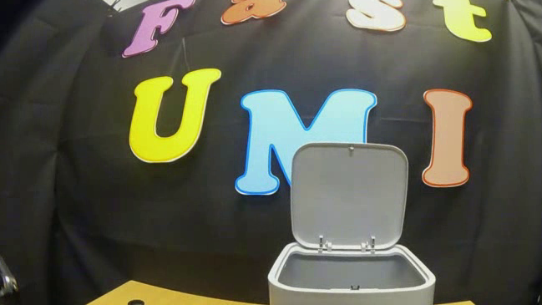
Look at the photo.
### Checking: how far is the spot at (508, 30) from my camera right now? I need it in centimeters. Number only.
56.3

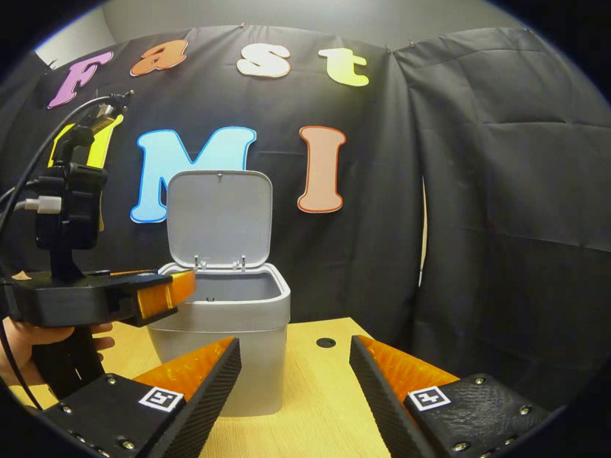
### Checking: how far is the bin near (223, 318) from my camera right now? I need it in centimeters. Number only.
20.7

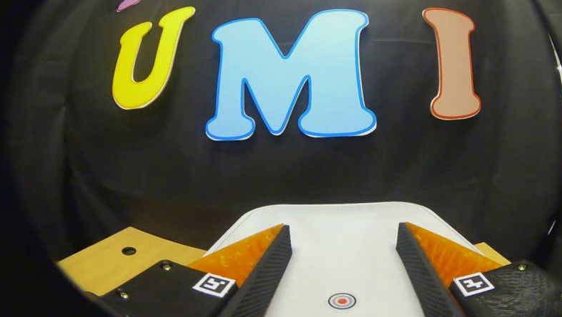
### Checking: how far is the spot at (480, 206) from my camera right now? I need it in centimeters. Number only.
41.3

